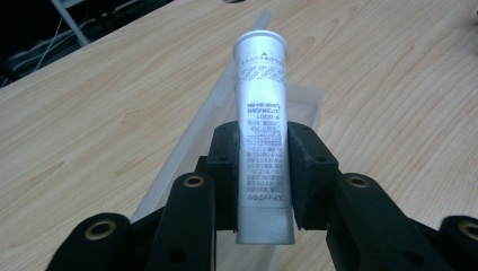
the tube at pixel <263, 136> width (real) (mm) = 19
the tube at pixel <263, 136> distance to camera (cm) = 10
